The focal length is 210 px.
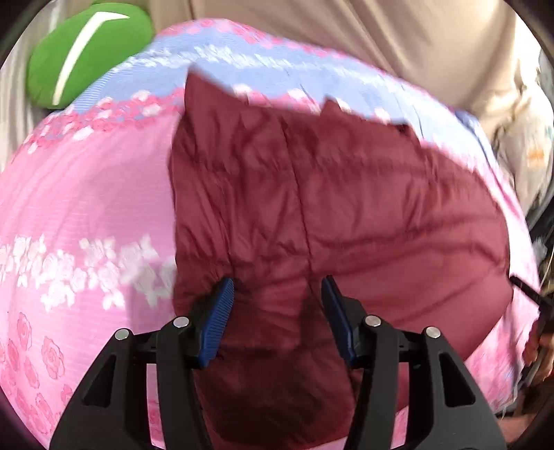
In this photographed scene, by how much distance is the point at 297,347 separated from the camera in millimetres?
120

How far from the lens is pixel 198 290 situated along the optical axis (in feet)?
0.410

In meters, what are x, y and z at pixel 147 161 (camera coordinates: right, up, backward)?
(-0.137, 0.071, -0.187)

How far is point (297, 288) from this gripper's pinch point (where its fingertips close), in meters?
0.019

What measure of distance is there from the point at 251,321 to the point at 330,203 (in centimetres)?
10.4

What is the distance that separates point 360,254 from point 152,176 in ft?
0.662

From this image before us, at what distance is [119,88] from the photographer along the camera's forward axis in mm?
254

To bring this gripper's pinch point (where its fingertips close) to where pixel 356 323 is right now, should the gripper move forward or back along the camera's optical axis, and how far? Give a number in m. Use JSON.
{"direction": "back", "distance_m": 0.056}

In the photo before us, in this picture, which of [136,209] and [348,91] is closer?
[136,209]

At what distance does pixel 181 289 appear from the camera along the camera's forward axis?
0.411 ft

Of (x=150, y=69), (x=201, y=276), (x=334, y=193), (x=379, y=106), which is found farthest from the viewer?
(x=379, y=106)

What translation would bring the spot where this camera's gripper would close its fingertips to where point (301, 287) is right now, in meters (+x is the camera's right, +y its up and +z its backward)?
(0.017, -0.006, -0.011)

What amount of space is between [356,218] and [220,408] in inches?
6.55

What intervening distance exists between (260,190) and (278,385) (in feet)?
0.452

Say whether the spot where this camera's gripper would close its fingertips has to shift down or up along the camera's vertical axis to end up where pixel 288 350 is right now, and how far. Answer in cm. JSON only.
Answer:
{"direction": "down", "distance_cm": 4.2}

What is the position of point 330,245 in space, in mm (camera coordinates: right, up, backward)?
(39, -12, -154)

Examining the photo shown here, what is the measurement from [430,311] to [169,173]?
0.881 ft

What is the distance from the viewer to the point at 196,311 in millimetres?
83

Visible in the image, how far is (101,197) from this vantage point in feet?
0.497

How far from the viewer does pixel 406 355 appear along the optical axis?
6.1 cm

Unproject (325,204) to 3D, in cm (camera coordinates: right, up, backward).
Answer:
(3.8, 1.9, -16.2)

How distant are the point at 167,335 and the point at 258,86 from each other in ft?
1.278

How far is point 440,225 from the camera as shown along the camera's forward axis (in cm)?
18.1

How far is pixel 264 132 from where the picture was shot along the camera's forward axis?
186 mm

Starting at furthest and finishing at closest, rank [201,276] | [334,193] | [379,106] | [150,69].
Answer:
[379,106], [150,69], [334,193], [201,276]

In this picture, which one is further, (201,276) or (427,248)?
(427,248)
